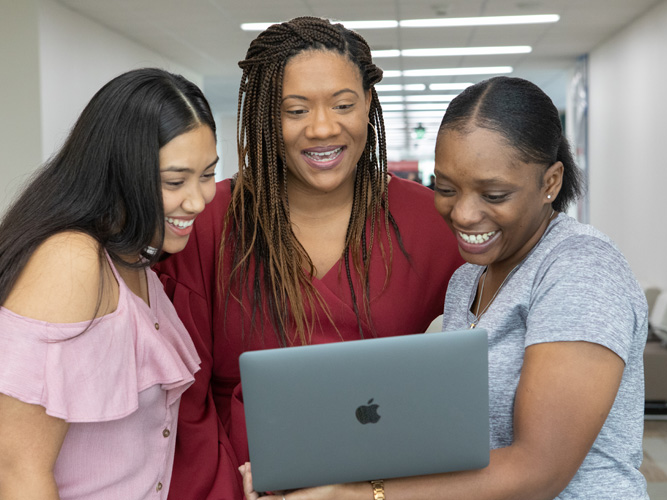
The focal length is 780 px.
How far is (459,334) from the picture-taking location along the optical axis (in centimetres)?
110

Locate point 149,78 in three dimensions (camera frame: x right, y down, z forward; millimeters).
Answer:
(-328, -305, 1373)

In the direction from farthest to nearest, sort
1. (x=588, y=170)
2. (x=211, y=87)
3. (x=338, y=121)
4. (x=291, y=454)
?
(x=211, y=87), (x=588, y=170), (x=338, y=121), (x=291, y=454)

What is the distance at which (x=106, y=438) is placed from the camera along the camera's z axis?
1.34 meters

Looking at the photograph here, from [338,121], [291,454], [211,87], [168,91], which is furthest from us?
[211,87]

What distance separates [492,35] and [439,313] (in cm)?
633

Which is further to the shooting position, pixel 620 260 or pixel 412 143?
pixel 412 143

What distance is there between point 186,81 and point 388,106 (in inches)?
507

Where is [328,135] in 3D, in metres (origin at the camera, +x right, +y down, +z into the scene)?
(-0.01, -0.25, 1.69)

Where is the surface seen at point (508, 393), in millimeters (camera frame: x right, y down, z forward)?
(280, 230, 1252)

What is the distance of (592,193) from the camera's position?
29.2ft

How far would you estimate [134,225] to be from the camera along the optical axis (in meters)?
1.31

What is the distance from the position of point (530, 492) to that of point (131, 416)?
0.69 m

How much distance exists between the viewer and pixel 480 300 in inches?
60.4

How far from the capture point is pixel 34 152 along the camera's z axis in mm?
5269

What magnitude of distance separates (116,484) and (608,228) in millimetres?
7482

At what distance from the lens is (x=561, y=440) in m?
1.15

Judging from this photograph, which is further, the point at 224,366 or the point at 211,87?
the point at 211,87

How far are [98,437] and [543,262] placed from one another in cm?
81

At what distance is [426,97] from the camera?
12.8m

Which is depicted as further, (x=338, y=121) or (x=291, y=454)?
(x=338, y=121)

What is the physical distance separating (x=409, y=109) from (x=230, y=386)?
43.6 feet

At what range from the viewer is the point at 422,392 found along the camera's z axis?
44.3 inches
